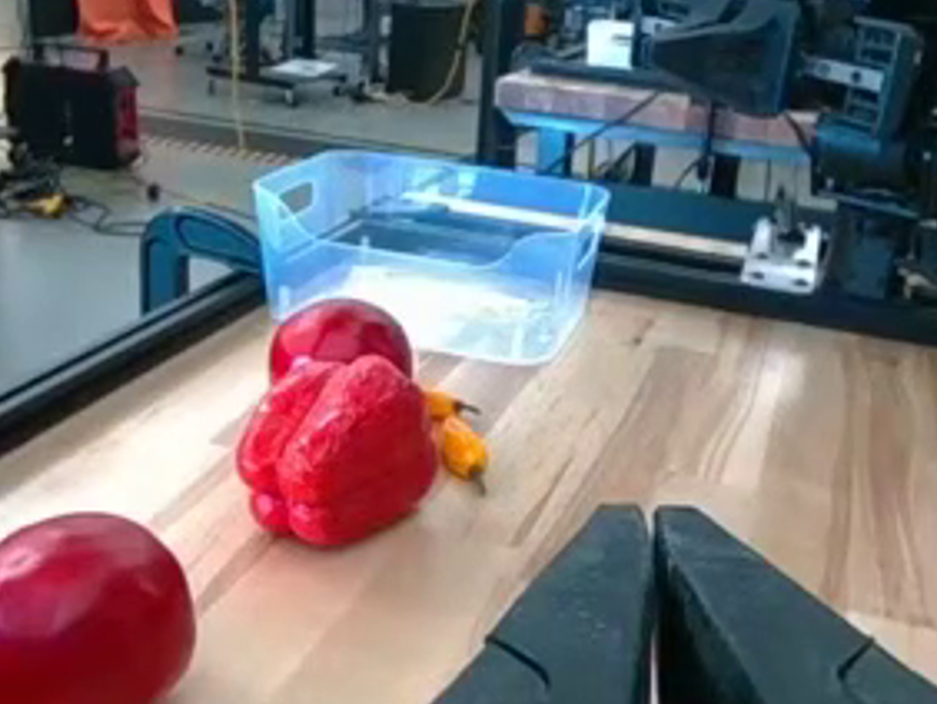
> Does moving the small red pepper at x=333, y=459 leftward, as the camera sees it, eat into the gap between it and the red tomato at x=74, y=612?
Yes
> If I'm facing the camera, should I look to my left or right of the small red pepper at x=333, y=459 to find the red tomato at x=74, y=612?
Right
